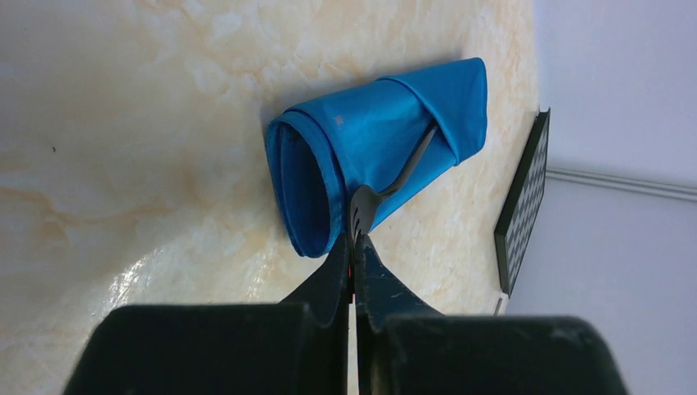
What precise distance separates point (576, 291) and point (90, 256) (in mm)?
1131

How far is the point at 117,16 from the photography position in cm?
10.8

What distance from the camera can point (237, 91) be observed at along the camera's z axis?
147 mm

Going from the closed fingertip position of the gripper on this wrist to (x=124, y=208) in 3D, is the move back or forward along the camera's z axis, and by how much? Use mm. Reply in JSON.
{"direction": "back", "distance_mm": 29}

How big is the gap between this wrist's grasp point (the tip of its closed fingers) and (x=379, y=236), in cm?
13.0

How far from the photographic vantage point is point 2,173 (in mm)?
94

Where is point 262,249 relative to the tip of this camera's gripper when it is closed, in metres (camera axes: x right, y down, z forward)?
(-0.046, 0.007, 0.029)

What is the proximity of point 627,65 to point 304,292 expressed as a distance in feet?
2.402

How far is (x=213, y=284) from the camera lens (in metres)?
0.158

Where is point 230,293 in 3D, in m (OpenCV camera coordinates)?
(-0.058, 0.045, 0.167)

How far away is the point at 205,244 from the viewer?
0.150 metres

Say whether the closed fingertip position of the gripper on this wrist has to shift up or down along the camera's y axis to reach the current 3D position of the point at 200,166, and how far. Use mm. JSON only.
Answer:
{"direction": "up", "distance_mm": 32}

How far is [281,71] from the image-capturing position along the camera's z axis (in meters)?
0.163

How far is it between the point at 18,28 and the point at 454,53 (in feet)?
1.004

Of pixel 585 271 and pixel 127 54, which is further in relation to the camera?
pixel 585 271

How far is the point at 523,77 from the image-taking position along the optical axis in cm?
56.5

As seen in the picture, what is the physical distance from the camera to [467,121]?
0.308 m

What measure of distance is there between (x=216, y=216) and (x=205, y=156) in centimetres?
2.6

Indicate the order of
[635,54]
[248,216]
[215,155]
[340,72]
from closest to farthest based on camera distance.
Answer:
[215,155] → [248,216] → [340,72] → [635,54]

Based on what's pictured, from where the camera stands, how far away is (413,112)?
23.0cm

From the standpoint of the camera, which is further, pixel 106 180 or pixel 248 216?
pixel 248 216

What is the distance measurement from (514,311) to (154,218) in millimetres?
1096

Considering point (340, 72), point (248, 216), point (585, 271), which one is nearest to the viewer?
point (248, 216)

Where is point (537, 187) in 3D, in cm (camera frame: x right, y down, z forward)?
(43.0, -2.4, 82.8)

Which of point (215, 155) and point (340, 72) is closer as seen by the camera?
point (215, 155)

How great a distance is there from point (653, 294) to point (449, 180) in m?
0.874

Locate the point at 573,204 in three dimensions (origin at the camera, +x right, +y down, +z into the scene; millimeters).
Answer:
(648, 20, 1043)
